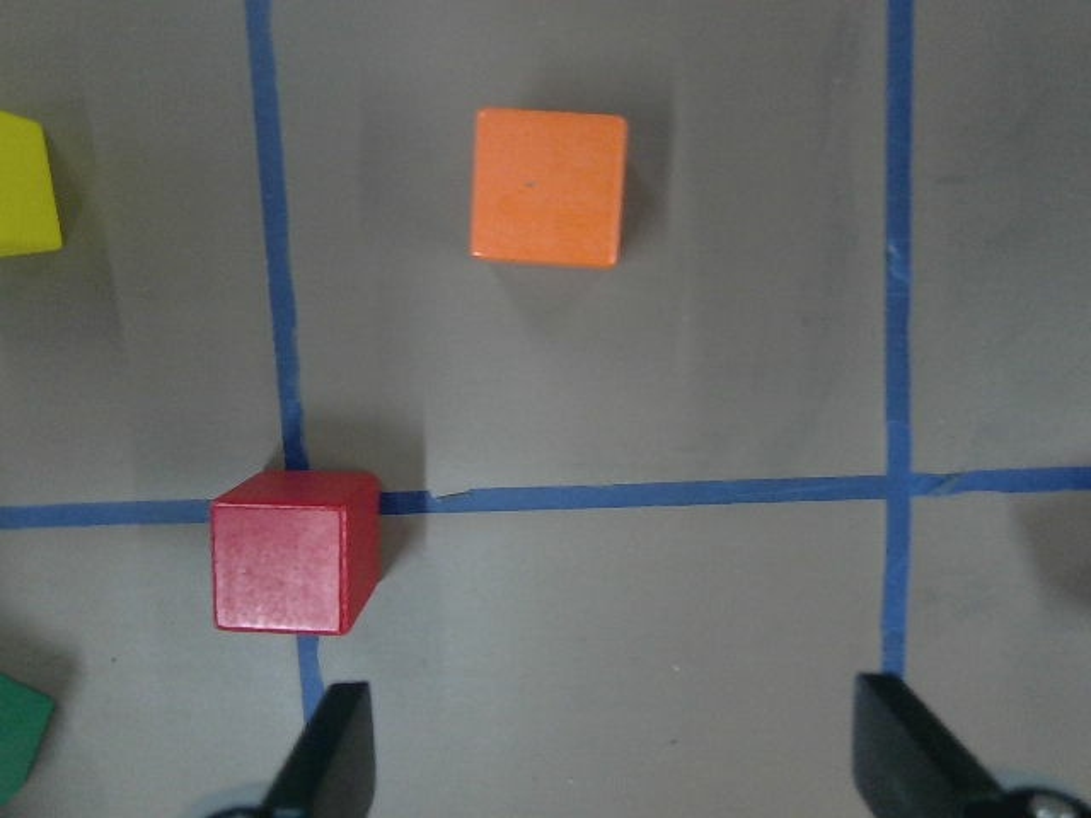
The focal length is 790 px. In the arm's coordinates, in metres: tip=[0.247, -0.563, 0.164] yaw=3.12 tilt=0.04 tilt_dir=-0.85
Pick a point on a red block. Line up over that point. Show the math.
Red block: at (295, 551)
Where the gripper would land: (590, 516)
Error right in the picture ≈ -0.105 m
Error up in the picture ≈ 0.000 m
Picture right, in the arm's axes = (cos(yaw), sin(yaw)) = (cos(3.12), sin(3.12)) = (-1.000, 0.022)
Picture up, in the arm's axes = (-sin(yaw), cos(yaw)) = (-0.022, -1.000)
Move = error right × picture right + error up × picture up = -0.105 × (-1.000, 0.022) + 0.000 × (-0.022, -1.000) = (0.105, -0.002) m
Target = tip + move = (0.247, -0.563) + (0.105, -0.002) = (0.352, -0.565) m
Distance to move = √(0.105² + (-0.002)²) = 0.105 m
Lined up to begin with (within 0.02 m)? 0.105 ≥ 0.02, so no
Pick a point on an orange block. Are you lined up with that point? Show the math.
Orange block: at (551, 186)
Where the gripper would land: (590, 516)
Error right in the picture ≈ -0.013 m
Error up in the picture ≈ 0.122 m
Picture right, in the arm's axes = (cos(yaw), sin(yaw)) = (cos(3.12), sin(3.12)) = (-1.000, 0.022)
Picture up, in the arm's axes = (-sin(yaw), cos(yaw)) = (-0.022, -1.000)
Move = error right × picture right + error up × picture up = -0.013 × (-1.000, 0.022) + 0.122 × (-0.022, -1.000) = (0.010, -0.122) m
Target = tip + move = (0.247, -0.563) + (0.010, -0.122) = (0.257, -0.685) m
Distance to move = √(0.010² + (-0.122)²) = 0.122 m
Lined up (within 0.02 m)? 0.122 ≥ 0.02, so no
